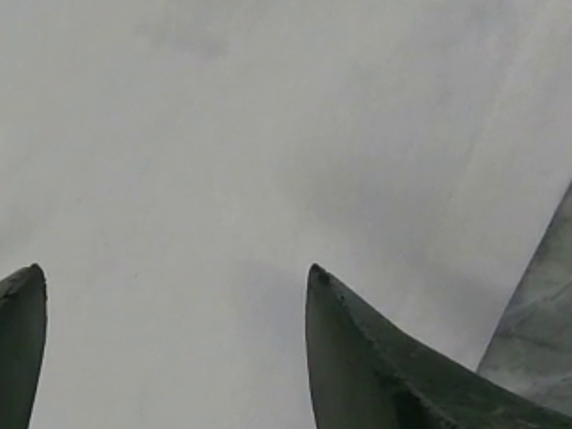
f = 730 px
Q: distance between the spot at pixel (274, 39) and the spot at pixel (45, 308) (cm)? 10.3 centimeters
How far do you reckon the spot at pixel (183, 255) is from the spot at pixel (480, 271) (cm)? 8.8 centimeters
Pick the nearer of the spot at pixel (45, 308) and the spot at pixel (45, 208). the spot at pixel (45, 308)
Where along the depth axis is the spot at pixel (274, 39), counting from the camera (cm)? 20.6 centimeters
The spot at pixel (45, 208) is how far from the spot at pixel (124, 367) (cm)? 5.9 centimeters
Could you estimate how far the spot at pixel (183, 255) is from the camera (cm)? 22.5 centimeters
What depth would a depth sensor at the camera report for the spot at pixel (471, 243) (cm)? 20.8 centimeters
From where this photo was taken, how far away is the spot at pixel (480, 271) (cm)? 20.9 centimeters
